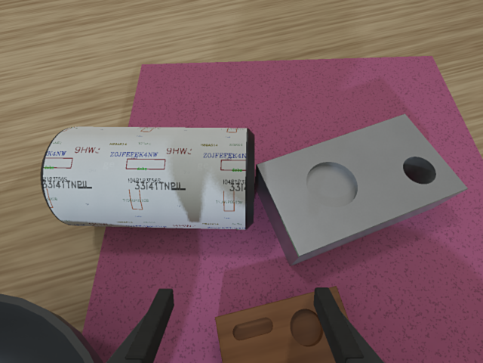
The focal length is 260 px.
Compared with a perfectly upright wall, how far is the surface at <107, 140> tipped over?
76°

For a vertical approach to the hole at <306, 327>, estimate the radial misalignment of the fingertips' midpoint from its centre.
0.038 meters

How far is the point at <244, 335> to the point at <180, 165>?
0.105 meters

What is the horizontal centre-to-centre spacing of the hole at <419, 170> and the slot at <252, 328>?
0.143 meters

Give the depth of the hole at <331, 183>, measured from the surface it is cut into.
0.004 meters

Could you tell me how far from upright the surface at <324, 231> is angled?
90°

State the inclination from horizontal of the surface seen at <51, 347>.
48°

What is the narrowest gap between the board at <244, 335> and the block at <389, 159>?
0.019 meters

